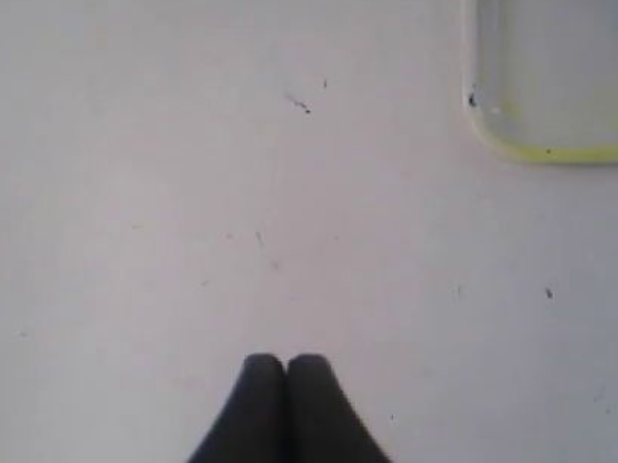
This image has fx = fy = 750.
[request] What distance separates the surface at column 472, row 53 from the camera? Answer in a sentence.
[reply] It's about 0.367 m away.
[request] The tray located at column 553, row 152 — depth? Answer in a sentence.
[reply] The camera is 0.361 m from the tray located at column 553, row 152.
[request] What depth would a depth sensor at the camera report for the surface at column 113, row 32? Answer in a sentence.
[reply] It's about 0.382 m away.
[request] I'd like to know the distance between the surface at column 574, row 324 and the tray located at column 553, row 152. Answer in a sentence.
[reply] My estimate is 0.082 m.
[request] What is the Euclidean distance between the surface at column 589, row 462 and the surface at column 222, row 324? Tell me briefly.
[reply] About 0.183 m apart.
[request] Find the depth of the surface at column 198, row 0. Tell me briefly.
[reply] About 0.379 m from the camera.
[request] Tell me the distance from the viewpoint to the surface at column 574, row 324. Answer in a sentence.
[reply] Its depth is about 0.361 m.
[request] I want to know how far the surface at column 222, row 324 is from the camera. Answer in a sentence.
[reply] I'd say 0.373 m.
